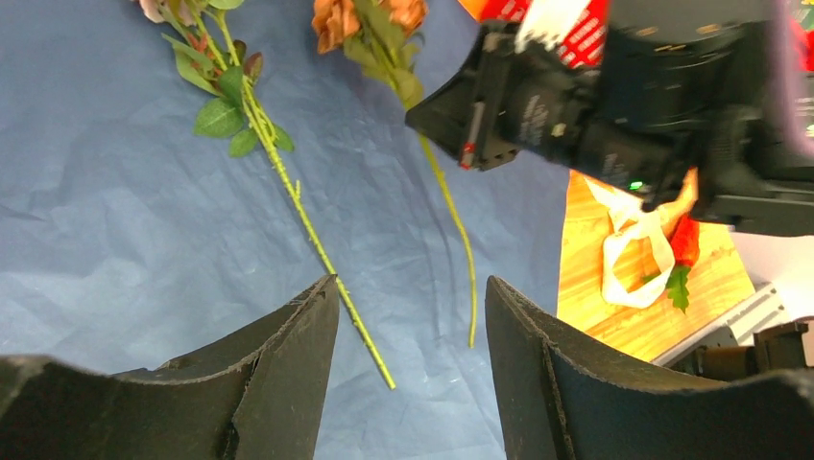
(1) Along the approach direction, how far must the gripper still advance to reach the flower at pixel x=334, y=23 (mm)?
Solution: Approximately 258 mm
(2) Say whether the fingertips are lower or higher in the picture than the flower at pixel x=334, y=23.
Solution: Lower
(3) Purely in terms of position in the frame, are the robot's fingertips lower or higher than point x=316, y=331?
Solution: Higher
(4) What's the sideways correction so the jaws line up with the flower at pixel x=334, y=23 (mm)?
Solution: Left by 63 mm
